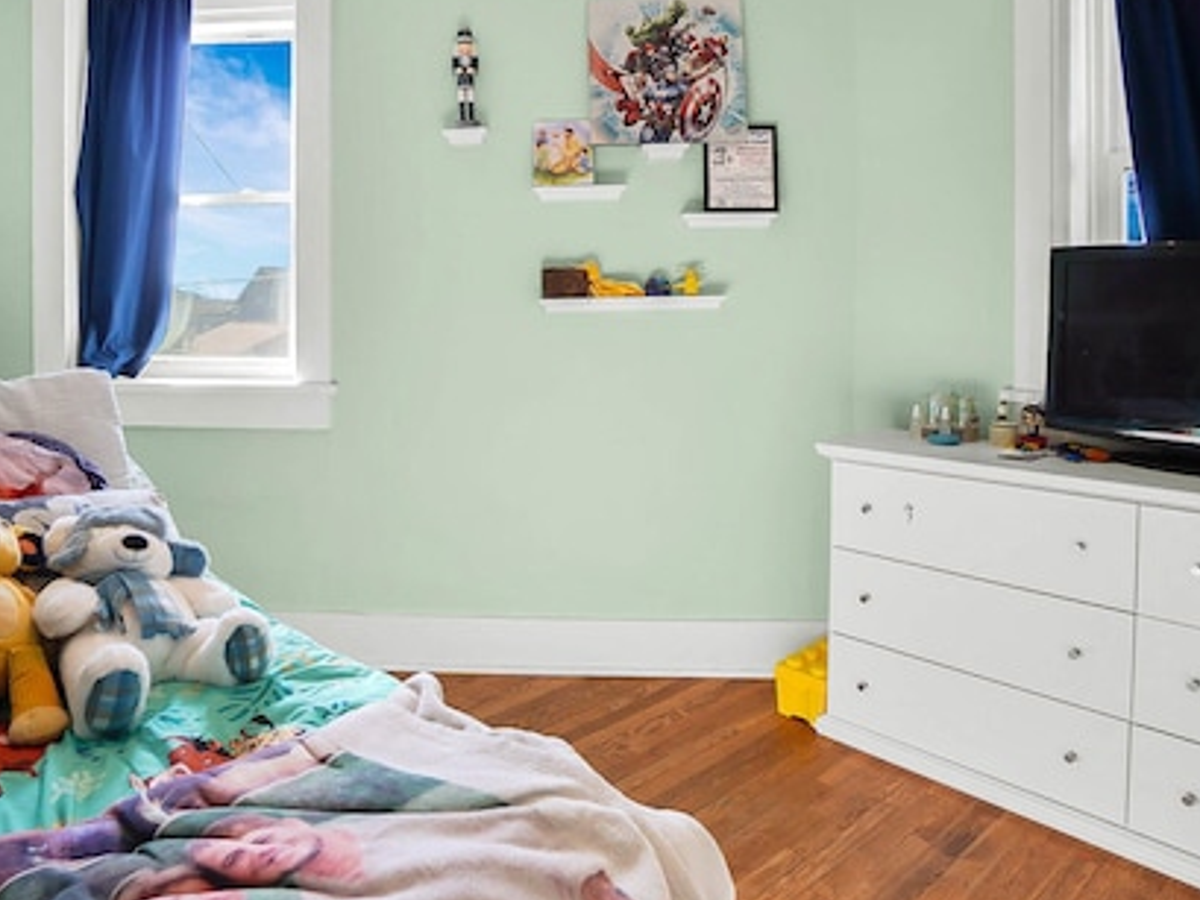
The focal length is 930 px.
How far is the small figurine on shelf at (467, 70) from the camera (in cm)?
295.5
